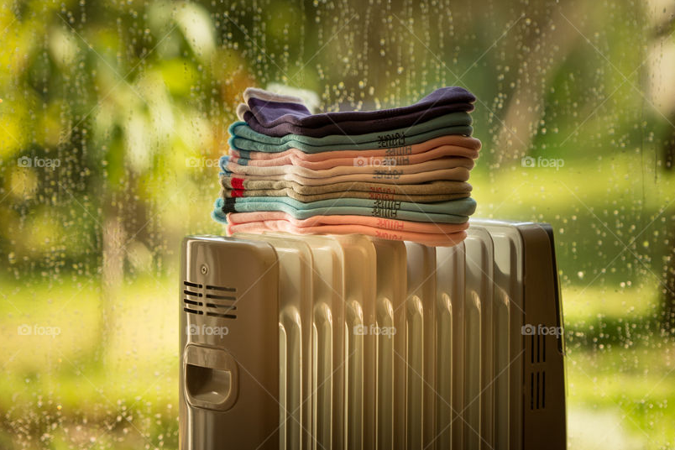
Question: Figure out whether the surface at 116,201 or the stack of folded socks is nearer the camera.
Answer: the stack of folded socks

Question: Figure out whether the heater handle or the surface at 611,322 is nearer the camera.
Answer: the heater handle

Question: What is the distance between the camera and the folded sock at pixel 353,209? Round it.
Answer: approx. 35 inches

